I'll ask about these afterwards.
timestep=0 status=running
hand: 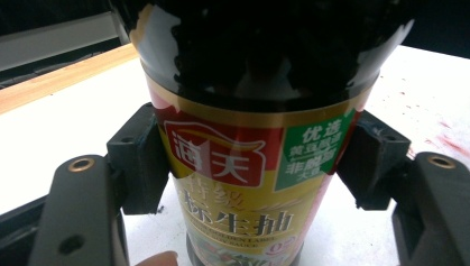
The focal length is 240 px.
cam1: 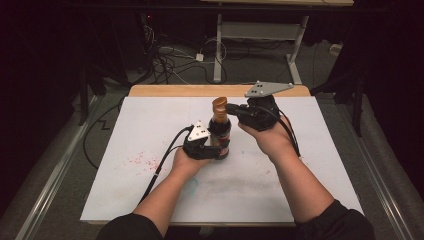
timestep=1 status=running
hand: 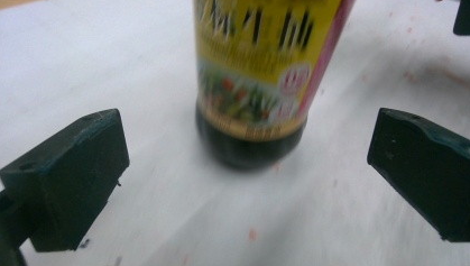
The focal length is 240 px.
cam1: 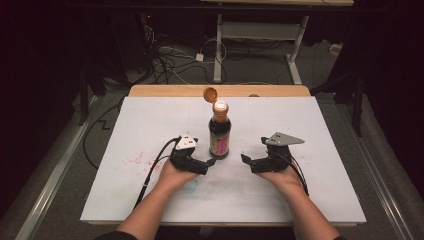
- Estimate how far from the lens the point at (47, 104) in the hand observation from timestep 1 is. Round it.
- 17 centimetres
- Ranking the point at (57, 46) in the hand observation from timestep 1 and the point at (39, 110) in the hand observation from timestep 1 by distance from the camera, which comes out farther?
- The point at (57, 46) in the hand observation from timestep 1
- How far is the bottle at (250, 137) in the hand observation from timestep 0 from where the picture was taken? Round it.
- 6 centimetres
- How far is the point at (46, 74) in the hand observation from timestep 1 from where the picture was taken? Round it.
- 20 centimetres
